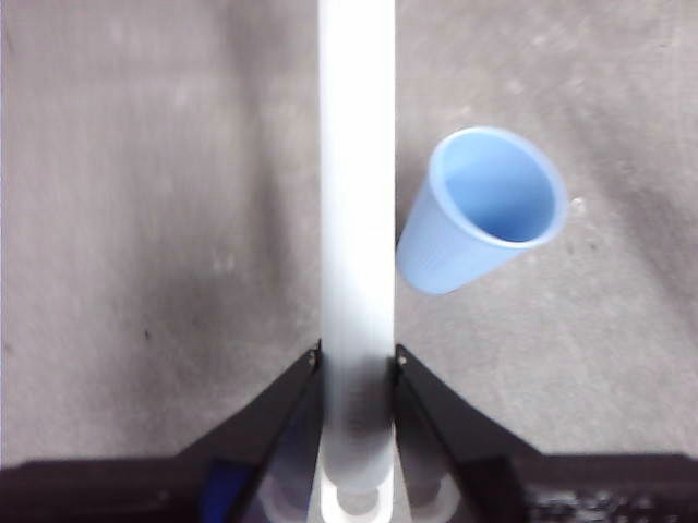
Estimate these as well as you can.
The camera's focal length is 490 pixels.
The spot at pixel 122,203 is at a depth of 33.8 centimeters.
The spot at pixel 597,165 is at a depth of 48.2 centimeters.
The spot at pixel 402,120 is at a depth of 44.2 centimeters.
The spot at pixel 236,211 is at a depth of 35.7 centimeters.
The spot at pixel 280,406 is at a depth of 9.6 centimeters.
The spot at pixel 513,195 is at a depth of 33.0 centimeters.
